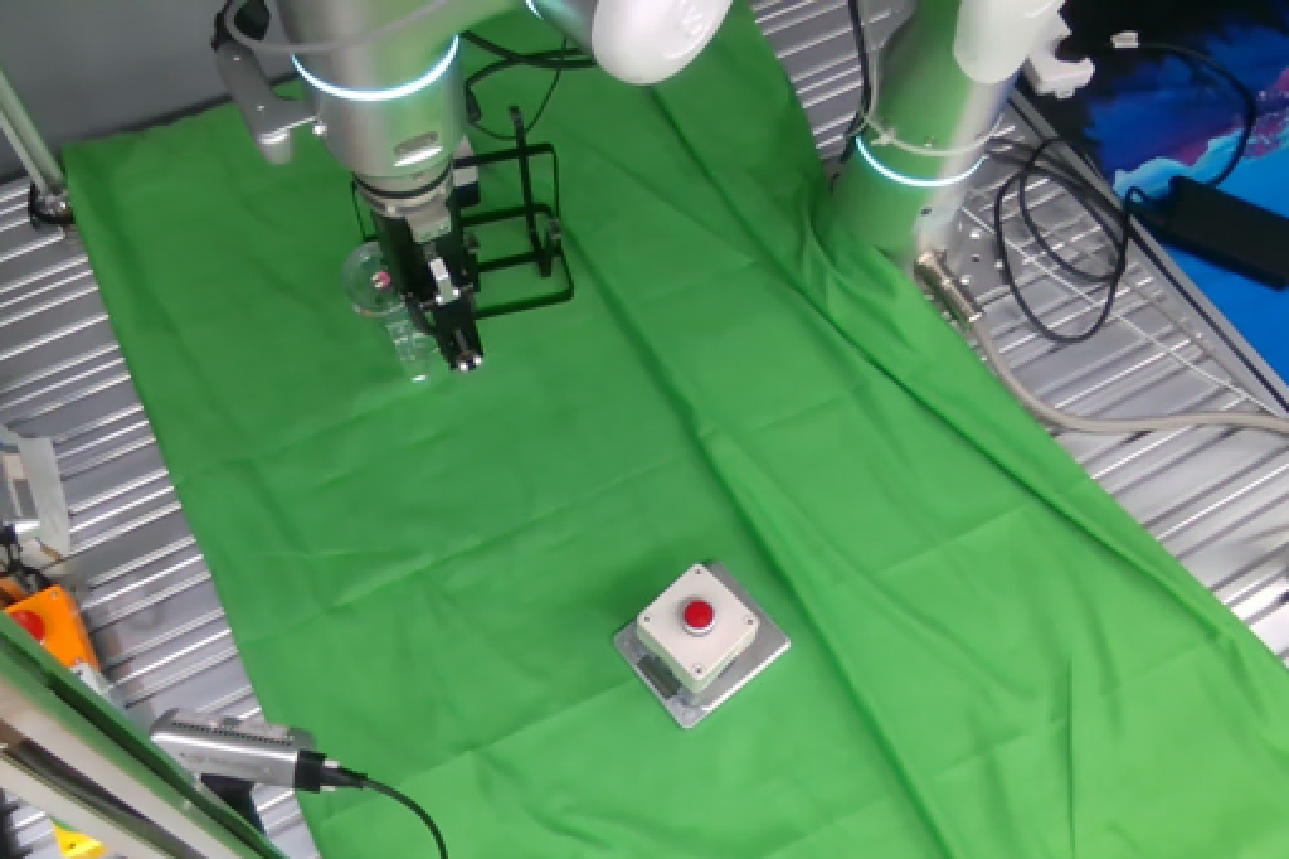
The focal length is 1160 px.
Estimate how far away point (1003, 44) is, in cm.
92.5
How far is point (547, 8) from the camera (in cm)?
64.6
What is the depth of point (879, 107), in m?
1.03
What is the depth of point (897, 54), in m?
0.99
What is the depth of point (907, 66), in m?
0.98
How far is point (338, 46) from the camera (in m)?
0.64
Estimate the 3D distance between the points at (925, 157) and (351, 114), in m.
0.56
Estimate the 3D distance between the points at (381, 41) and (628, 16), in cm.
14.0
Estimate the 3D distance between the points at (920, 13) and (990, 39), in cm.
6.5
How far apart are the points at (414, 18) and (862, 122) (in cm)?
55.4
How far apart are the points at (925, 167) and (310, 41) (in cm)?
60.8
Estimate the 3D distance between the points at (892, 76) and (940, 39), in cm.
7.2
